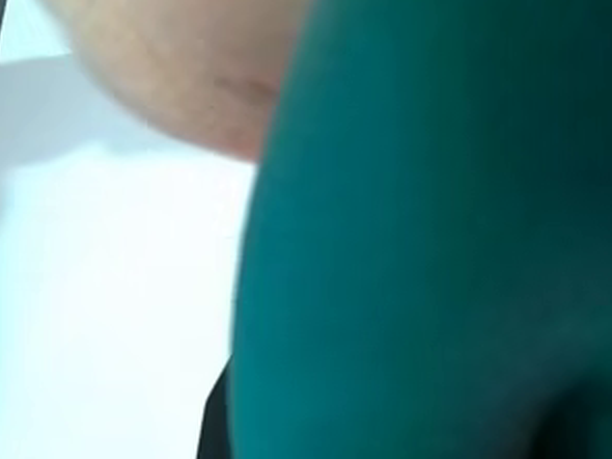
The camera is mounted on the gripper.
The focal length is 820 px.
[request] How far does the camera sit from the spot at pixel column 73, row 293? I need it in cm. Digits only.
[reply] 31.9
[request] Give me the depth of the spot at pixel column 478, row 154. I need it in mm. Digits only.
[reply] 52
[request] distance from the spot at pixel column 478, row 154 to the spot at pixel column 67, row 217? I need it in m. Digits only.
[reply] 0.317
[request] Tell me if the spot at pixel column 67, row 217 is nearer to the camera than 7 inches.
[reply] No.
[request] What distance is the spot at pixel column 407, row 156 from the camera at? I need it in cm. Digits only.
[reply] 5.2
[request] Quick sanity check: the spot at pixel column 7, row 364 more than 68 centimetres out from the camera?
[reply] No.
